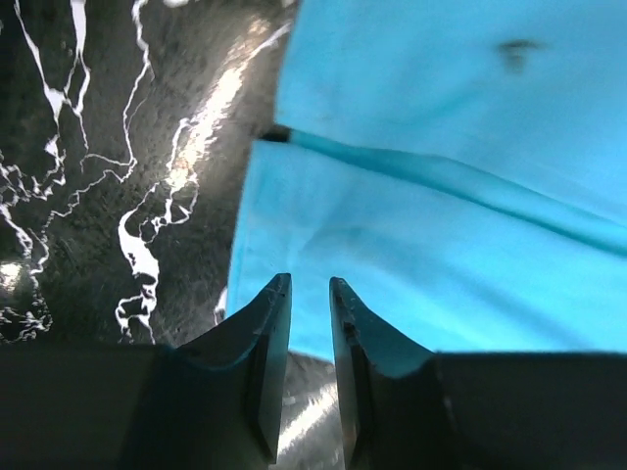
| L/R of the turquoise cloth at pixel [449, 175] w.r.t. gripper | right |
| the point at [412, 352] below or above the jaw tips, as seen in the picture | below |
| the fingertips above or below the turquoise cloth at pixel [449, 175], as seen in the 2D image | below |
